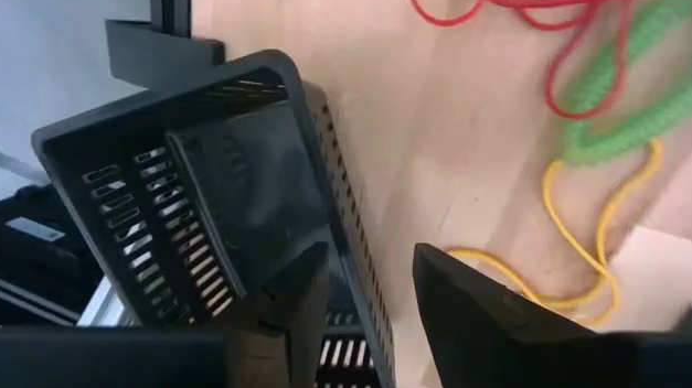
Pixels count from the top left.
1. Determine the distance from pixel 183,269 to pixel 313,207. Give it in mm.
76
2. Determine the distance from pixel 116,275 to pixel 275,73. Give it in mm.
117
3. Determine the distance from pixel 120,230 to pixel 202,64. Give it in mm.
82
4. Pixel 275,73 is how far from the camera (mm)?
99
